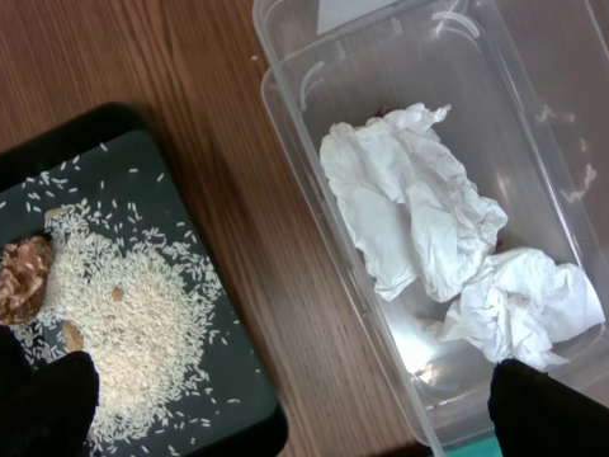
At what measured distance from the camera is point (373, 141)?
0.816 ft

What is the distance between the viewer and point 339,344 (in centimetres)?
32.8

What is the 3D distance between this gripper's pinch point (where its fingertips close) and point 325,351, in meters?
0.242

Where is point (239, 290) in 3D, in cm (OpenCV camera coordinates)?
(-5.2, 4.9, 32.4)

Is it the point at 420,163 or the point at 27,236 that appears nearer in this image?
the point at 420,163

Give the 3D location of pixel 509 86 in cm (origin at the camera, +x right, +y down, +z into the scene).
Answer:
(16.1, -11.1, 32.5)

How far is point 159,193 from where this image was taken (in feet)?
1.036

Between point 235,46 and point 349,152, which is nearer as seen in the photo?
point 349,152

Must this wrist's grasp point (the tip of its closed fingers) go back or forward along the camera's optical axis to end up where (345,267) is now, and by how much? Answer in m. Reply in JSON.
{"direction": "forward", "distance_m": 0.229}

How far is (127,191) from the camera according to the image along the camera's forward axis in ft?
1.034

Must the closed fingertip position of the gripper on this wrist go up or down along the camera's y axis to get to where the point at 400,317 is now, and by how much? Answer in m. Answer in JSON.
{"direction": "down", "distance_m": 0.036}

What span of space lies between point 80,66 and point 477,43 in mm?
311

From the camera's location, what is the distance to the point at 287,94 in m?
0.232

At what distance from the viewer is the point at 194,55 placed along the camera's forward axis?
0.317 metres

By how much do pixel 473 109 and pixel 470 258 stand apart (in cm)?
12.4

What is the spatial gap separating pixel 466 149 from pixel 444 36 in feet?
0.293

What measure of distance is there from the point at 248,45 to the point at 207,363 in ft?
0.821

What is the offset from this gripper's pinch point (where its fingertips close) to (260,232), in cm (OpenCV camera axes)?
(-3.2, -3.1, 22.8)

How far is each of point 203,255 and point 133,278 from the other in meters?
0.057

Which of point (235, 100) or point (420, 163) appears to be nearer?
point (420, 163)

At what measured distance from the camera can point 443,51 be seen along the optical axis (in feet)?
1.059

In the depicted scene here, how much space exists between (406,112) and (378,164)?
34 mm

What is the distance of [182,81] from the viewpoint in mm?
317

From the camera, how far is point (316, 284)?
0.326 m

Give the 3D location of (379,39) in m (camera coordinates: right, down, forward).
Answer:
(0.058, -0.145, 0.318)
